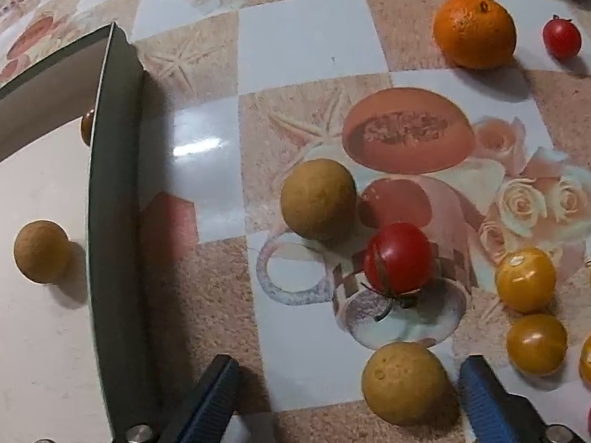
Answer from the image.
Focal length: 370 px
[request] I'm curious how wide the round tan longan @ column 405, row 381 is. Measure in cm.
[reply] 2.5 centimeters, roughly.
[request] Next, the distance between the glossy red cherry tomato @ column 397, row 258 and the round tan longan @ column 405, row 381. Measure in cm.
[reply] 3.6 centimeters or so.
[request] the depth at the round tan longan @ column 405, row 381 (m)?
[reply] Its depth is about 0.101 meters.
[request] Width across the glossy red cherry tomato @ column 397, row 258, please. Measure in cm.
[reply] roughly 2.3 centimeters
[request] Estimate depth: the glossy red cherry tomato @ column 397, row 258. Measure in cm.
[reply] 10.9 centimeters from the camera.
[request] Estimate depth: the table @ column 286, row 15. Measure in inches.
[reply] The table @ column 286, row 15 sits about 6.0 inches away.
